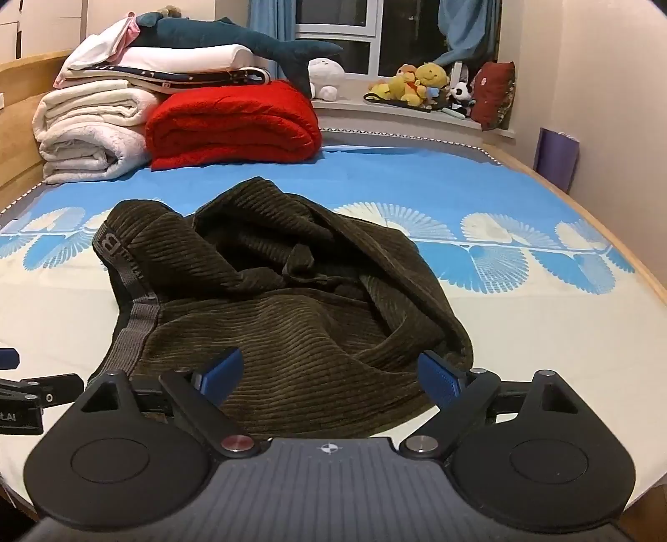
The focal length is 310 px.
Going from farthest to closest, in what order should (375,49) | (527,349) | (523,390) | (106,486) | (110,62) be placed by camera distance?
(375,49), (110,62), (527,349), (523,390), (106,486)

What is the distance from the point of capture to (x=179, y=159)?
830 millimetres

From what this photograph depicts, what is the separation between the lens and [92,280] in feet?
1.328

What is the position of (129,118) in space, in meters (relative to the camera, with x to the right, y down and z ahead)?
(-0.648, -0.517, 0.743)

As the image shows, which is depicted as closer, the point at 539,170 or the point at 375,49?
the point at 539,170

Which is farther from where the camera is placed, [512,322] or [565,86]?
[565,86]

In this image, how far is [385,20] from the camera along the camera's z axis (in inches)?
60.59

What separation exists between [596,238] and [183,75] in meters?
1.336

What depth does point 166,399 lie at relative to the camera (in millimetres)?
75

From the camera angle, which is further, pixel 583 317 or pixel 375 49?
pixel 375 49

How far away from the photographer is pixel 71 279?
15.83 inches

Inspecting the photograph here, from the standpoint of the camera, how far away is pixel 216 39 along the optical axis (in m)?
0.789

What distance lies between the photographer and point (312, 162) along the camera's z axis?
34.92 inches

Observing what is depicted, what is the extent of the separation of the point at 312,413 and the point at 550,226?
0.762 meters

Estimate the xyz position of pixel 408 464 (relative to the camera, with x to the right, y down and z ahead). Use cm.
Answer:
(1.5, 3.5, 5.0)

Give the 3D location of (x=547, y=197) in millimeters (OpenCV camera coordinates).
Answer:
(716, -274, 825)

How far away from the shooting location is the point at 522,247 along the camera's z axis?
1.809 ft

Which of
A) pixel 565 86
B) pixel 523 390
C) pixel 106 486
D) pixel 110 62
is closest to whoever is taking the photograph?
pixel 106 486

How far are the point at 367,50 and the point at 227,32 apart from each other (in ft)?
4.270

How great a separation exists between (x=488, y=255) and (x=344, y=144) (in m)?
0.768

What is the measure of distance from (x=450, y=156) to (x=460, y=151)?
15.9 cm

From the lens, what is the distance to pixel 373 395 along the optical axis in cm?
24.5

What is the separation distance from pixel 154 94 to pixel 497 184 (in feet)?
3.831
